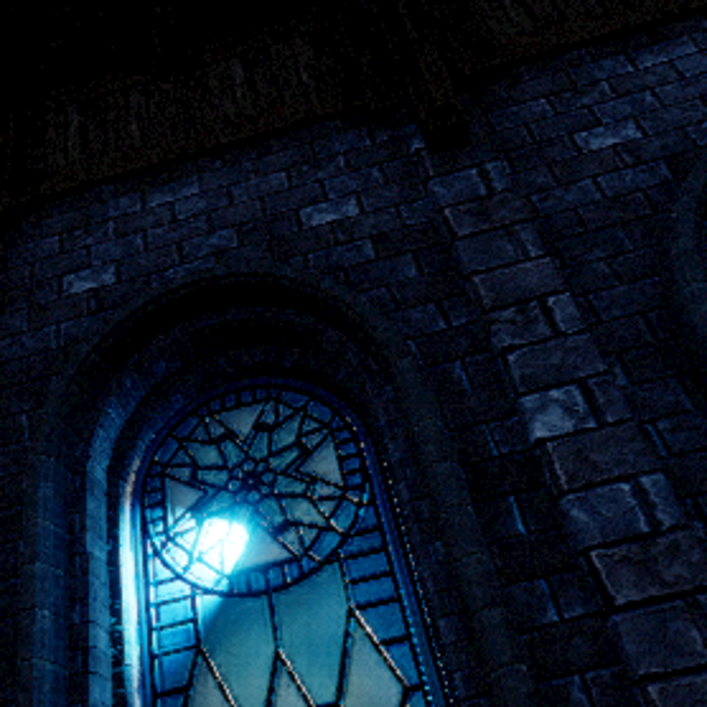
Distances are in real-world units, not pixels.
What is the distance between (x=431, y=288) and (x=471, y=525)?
1.42 m

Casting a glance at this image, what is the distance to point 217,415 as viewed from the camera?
4.37 m

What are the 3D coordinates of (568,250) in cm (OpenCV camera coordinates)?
(104, -52, 419)

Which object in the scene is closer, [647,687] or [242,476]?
[647,687]

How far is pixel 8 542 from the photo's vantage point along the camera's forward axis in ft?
12.0

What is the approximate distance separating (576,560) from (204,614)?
1.67 meters

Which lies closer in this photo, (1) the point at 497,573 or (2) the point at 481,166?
(1) the point at 497,573

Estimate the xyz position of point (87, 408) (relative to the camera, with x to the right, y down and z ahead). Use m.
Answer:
(-1.33, 0.27, 3.91)

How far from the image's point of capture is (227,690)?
3.55 meters

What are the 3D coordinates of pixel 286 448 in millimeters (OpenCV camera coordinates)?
(-371, 488, 4203)

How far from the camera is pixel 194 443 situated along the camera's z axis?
4291mm

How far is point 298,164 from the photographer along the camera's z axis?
4.85 metres

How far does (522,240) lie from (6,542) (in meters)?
2.90

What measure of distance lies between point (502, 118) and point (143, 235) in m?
2.20

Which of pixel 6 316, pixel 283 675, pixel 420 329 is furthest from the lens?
pixel 6 316

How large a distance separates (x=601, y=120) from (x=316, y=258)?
1.78 metres

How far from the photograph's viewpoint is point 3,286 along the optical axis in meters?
4.62

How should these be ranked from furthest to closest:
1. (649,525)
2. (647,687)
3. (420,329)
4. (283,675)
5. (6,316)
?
(6,316) > (420,329) > (283,675) > (649,525) > (647,687)

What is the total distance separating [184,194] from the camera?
4.85 metres

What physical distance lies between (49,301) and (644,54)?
12.3 feet

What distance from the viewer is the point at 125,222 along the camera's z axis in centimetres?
478

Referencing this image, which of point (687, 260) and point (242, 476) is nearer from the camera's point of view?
point (687, 260)

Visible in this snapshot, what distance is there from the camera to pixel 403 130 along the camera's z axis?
15.9ft
